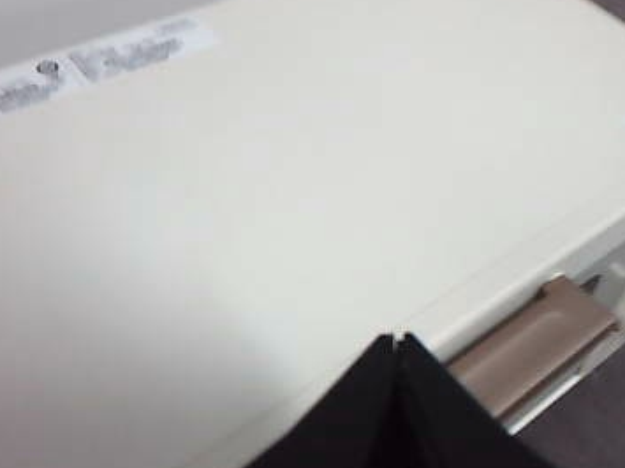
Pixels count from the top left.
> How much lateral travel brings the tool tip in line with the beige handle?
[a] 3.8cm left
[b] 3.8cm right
b
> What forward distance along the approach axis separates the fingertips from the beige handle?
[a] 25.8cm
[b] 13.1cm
b
